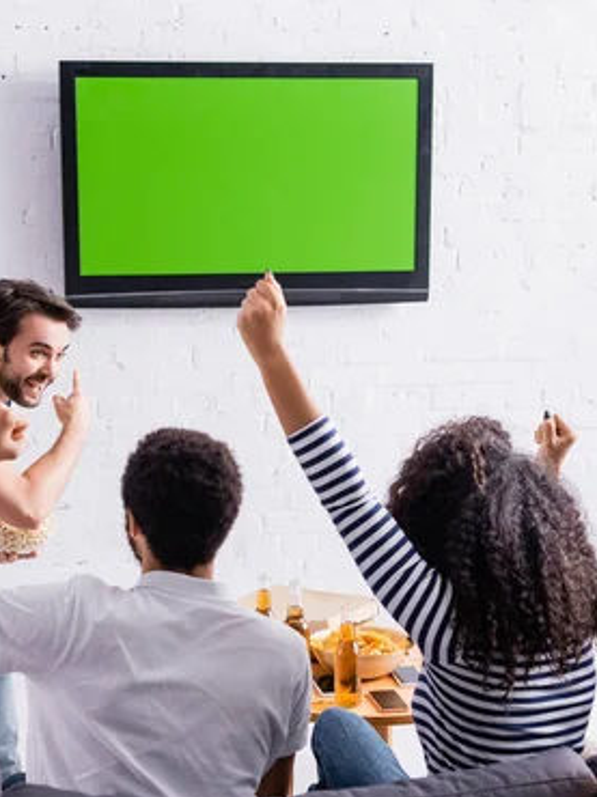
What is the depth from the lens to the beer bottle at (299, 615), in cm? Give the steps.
Edge pixels: (295, 580), (307, 650)
True span across the view ≈ 14.1 cm
Span in the image = √((307 − 295)² + (650 − 580)²) = 71 px
Focal length ≈ 1470 px
Distance = focal length × true span ÷ span in the image = 1470 × 14.1 ÷ 71 = 291.9 cm
